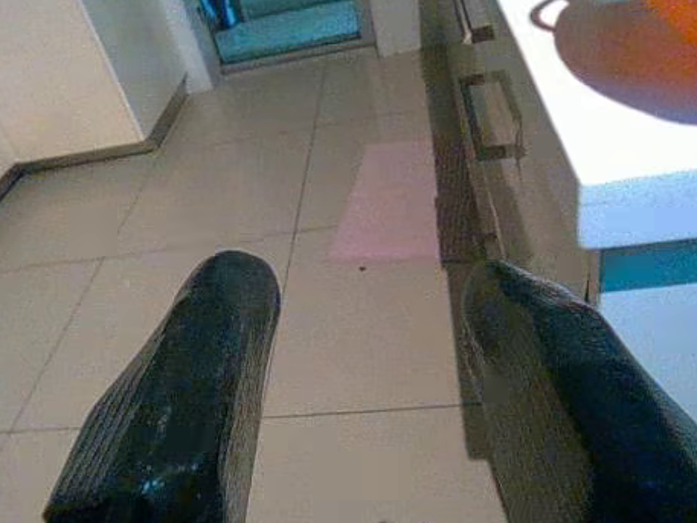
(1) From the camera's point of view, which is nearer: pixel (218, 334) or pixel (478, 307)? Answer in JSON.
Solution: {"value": "pixel (218, 334)"}
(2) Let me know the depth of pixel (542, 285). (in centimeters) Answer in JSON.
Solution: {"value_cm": 9}
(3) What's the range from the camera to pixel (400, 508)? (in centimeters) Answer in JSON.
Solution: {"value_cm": 92}
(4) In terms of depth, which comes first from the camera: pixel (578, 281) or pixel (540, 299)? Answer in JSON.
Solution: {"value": "pixel (540, 299)"}
